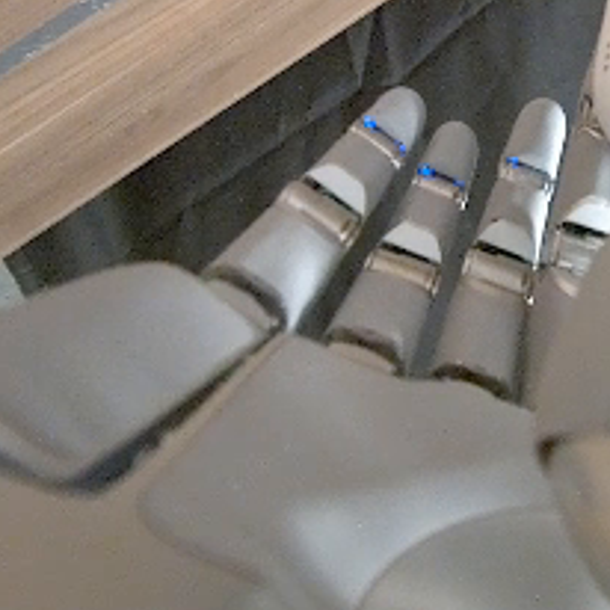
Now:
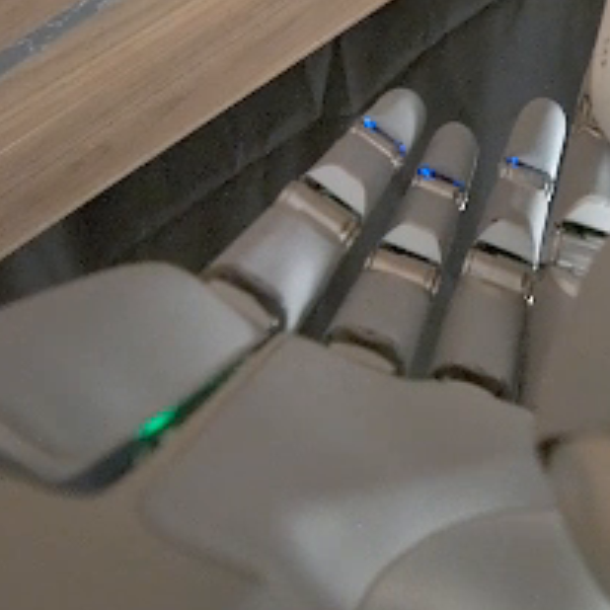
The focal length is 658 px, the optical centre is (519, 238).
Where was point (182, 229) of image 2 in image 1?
[224, 199]
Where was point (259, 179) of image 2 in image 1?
[301, 149]
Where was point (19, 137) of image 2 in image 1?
[78, 98]
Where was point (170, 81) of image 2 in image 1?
[220, 46]
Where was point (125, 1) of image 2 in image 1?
out of view
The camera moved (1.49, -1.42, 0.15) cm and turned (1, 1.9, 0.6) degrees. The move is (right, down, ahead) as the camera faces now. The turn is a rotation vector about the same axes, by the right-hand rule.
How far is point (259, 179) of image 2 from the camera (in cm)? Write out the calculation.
In image 1: (301, 149)
Lens distortion: small, but non-square pixels can throw off triangulation
Estimated depth: about 60.6 cm
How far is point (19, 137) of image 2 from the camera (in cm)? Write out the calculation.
In image 1: (78, 98)
Lens distortion: small, but non-square pixels can throw off triangulation
Estimated depth: about 40.5 cm
